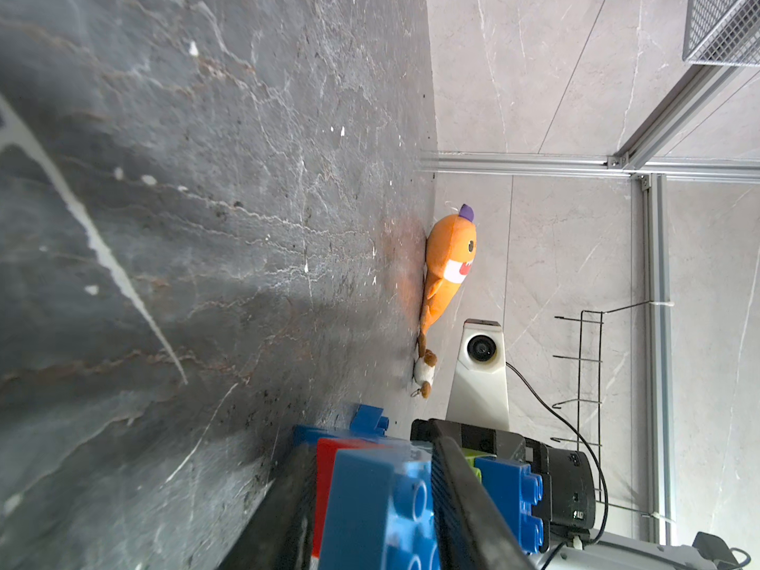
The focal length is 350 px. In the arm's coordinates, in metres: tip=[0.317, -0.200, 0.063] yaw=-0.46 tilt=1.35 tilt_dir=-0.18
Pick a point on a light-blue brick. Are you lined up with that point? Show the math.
Light-blue brick: pixel (374, 515)
Where the gripper would land if lowered straight down: (207, 437)
Offset right in the image ≈ -0.015 m (as if seen from straight overhead; perspective puts the point's pixel right of the landing spot)
Offset up in the image ≈ 0.001 m
Image right, in the arm's axes = (cos(yaw), sin(yaw)) = (cos(-0.46), sin(-0.46)) = (0.896, -0.444)
Image up, in the arm's axes = (-sin(yaw), cos(yaw)) = (0.444, 0.896)
Move = offset right * image right + offset up * image up = -0.015 * (0.896, -0.444) + 0.001 * (0.444, 0.896) = (-0.013, 0.008) m
New position = tip + move = (0.317, -0.200) + (-0.013, 0.008) = (0.304, -0.192) m
Length of the move = sqrt((-0.013)^2 + 0.008^2) = 0.015 m
Lined up (within 0.02 m)? 0.015 < 0.02, so yes
